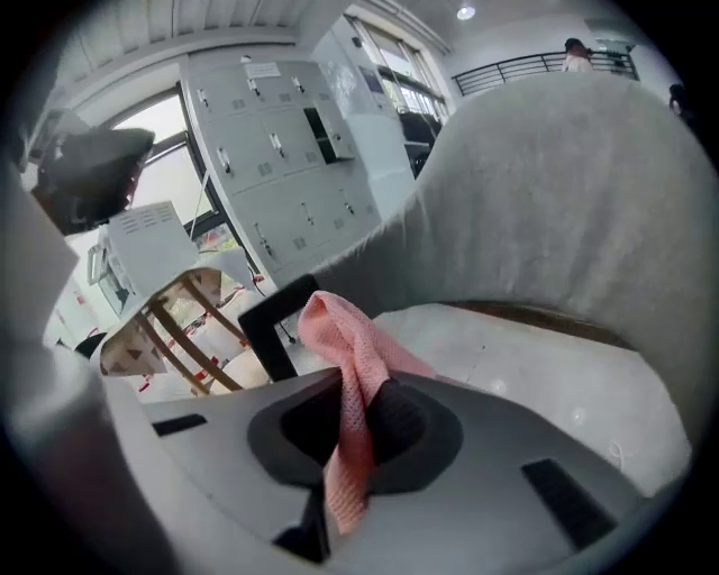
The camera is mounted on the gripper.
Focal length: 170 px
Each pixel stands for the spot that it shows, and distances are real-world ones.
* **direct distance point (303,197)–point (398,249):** 87.2 centimetres
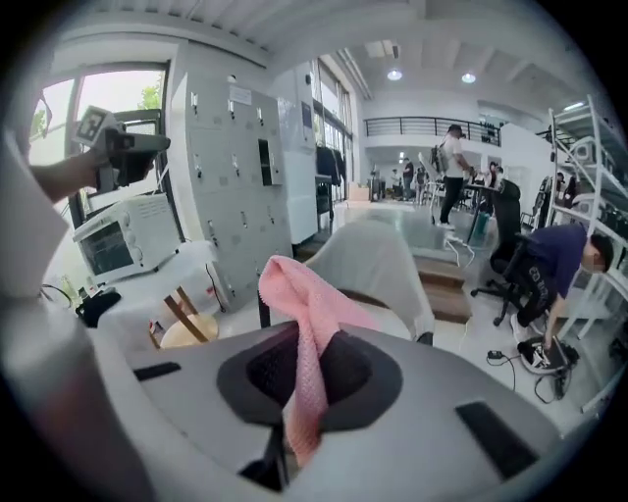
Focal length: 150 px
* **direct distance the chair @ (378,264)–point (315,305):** 43.6 centimetres
